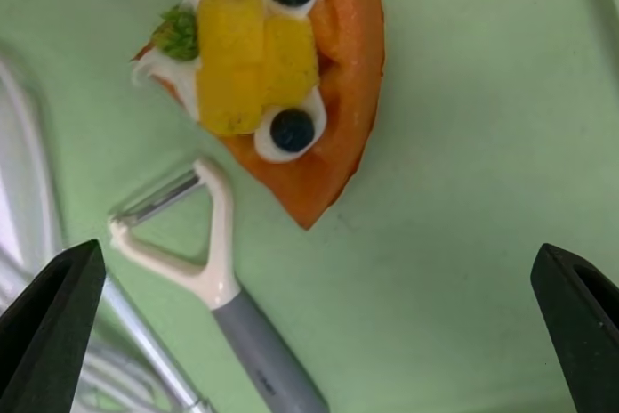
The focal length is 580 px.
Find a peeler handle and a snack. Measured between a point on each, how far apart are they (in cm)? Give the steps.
Peeler handle: pixel (275, 370), depth ≈ 26.1 cm
Snack: pixel (263, 52), depth ≈ 15.8 cm
Gap across the image ≈ 10.2 cm
Depth gap = 26.1 − 15.8 = 10.3 cm
Total distance = √(gap across the image² + depth gap²) = √(10.2² + 10.3²) = 14.5 cm
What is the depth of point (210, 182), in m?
0.235
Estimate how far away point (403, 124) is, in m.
0.206
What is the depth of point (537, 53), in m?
0.182
